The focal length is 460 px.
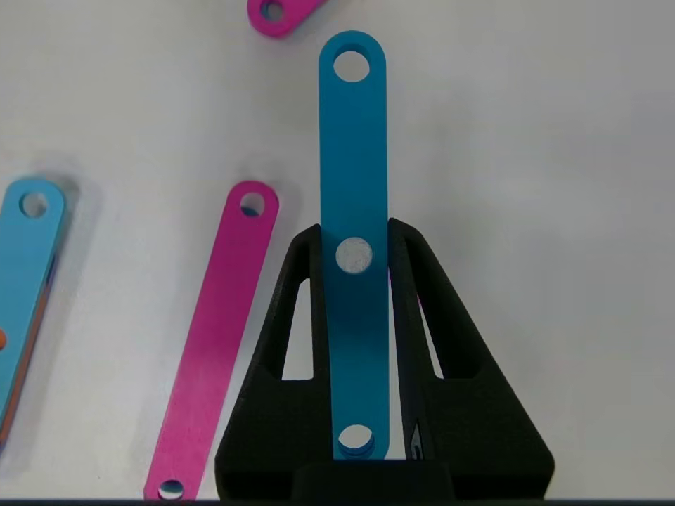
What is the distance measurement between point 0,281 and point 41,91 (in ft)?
0.24

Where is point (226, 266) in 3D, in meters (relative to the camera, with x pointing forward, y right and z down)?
(0.168, -0.041, 0.005)

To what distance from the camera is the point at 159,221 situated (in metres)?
0.18

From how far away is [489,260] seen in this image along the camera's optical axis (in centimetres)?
20.4

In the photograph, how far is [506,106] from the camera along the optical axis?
0.20 metres

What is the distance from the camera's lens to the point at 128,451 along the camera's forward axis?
0.575ft

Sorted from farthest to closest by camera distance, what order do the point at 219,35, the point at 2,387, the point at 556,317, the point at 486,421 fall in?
the point at 556,317, the point at 219,35, the point at 2,387, the point at 486,421

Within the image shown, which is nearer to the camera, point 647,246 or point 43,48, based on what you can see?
point 43,48

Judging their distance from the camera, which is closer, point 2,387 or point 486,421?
point 486,421

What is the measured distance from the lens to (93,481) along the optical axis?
173 mm

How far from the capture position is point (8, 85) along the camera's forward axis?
6.48 inches

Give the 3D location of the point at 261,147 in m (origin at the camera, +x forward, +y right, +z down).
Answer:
(0.183, -0.031, -0.042)

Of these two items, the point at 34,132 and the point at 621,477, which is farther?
the point at 621,477

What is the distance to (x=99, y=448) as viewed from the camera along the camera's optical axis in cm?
17.3

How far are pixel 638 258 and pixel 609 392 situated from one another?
6.4cm

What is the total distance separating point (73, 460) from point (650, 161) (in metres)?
0.28

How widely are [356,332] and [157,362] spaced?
3.67 inches

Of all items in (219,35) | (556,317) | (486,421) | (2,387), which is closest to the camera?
(486,421)

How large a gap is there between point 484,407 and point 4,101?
19.1 centimetres

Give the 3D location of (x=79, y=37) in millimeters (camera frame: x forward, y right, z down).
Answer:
(169, -98, -82)

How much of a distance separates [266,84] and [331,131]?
73 millimetres

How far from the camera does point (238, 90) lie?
0.18m

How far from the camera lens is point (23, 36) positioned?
0.17 m
